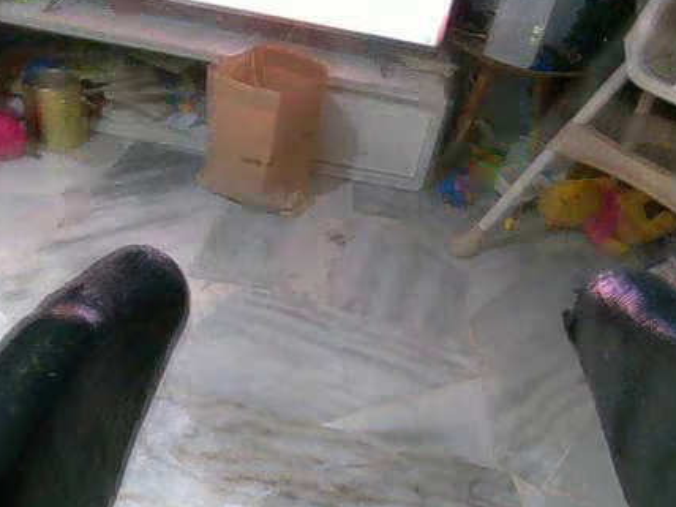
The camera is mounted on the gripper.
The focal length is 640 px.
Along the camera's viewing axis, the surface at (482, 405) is 116.4 cm out.
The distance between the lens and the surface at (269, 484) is 94.8 cm.
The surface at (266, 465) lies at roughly 97.2 cm from the camera.
